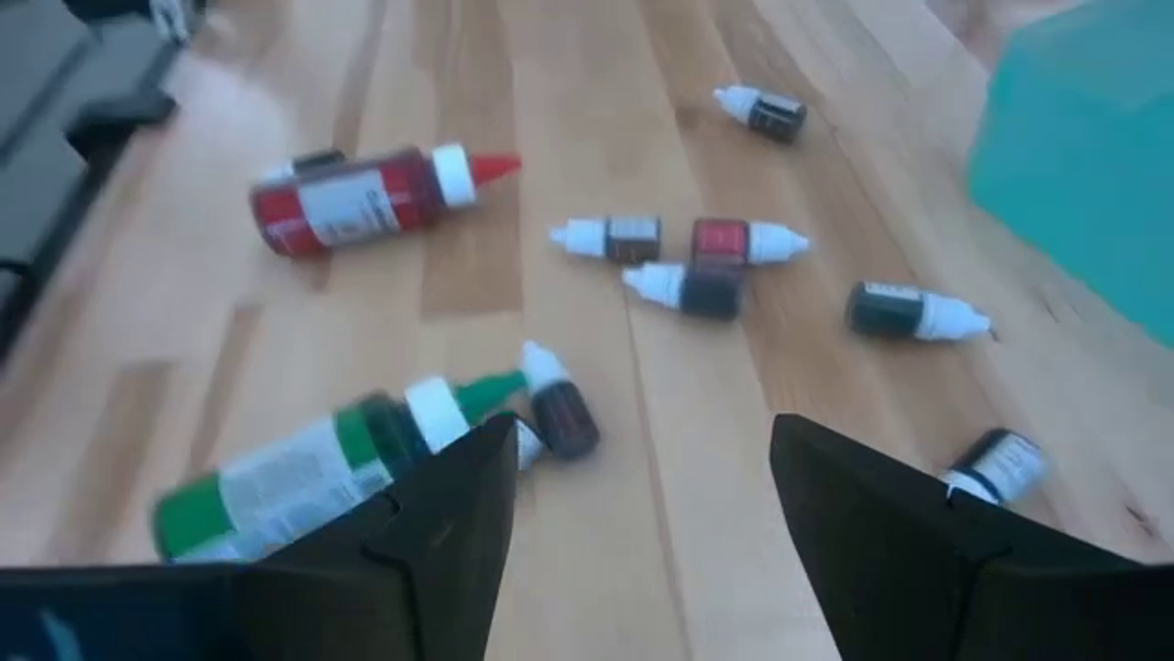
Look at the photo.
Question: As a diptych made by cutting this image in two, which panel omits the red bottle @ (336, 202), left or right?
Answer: right

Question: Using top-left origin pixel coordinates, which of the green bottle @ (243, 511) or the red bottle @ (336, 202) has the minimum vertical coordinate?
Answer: the red bottle

